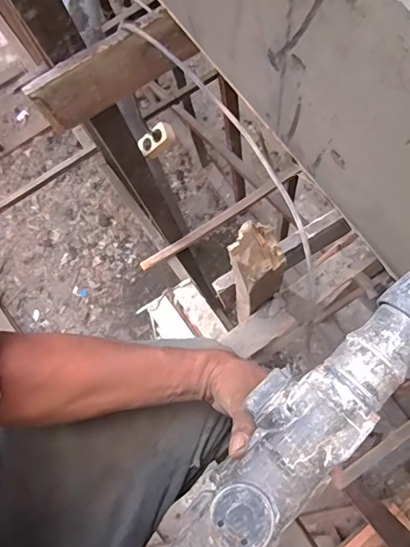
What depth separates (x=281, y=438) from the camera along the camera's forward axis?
13.48 inches

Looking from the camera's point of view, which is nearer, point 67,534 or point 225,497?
point 225,497

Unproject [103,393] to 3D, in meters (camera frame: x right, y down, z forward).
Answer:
(-0.089, 0.108, 0.431)

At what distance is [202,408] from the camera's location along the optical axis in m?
0.55

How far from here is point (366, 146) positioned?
52.7cm

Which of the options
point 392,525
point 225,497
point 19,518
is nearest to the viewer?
point 225,497

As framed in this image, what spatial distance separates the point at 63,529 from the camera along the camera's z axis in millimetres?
441

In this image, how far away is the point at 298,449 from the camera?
1.097ft

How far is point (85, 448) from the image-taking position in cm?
48.1

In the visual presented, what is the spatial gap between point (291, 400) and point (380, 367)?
2.86 inches

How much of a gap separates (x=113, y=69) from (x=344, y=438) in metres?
0.81

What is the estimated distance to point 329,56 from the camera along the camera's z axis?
48.4 cm

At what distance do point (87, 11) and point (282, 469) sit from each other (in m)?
1.51

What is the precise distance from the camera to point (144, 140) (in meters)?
1.29

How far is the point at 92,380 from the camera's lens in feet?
1.39

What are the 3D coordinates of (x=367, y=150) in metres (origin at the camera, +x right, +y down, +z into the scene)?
(0.197, -0.147, 0.528)

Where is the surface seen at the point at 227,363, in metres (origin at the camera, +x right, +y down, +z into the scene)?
(0.025, 0.088, 0.454)

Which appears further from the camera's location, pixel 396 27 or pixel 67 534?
pixel 67 534

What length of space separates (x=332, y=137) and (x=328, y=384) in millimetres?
375

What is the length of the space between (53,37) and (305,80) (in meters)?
0.47

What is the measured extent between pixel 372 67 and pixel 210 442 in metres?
0.45

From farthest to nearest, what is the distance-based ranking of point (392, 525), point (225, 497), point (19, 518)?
1. point (392, 525)
2. point (19, 518)
3. point (225, 497)

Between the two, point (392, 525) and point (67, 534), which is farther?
point (392, 525)
